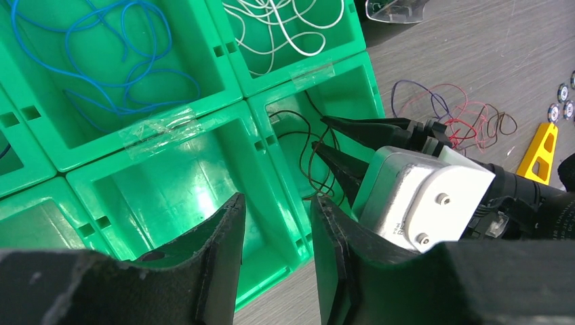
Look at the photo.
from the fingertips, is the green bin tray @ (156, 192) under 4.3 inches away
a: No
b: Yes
a: No
